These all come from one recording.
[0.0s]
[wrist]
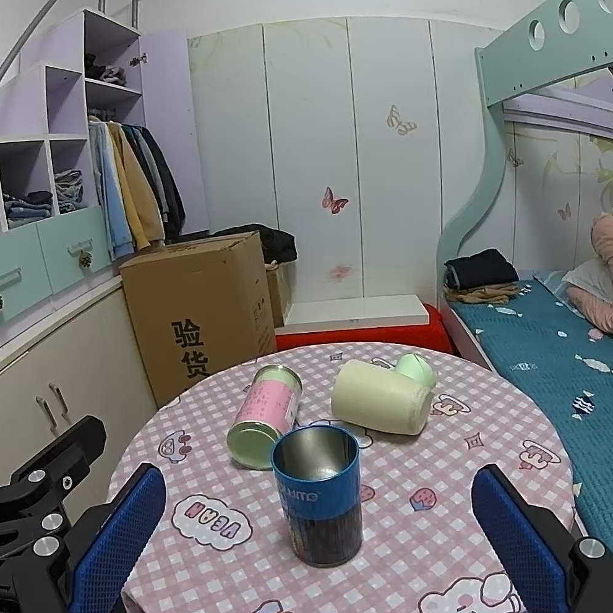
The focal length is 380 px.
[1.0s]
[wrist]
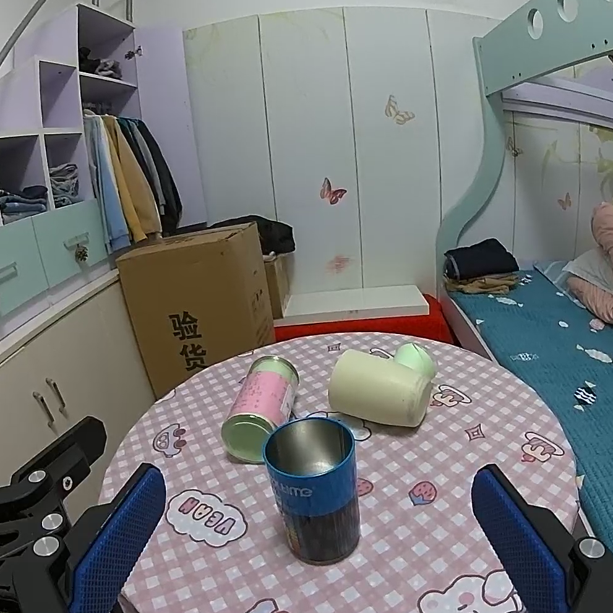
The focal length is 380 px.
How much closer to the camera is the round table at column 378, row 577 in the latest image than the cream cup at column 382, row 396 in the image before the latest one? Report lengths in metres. 0.154 metres.
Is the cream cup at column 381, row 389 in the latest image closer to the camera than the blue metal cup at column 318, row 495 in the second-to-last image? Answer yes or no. No.
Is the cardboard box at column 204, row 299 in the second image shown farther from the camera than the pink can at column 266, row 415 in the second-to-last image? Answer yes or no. Yes.
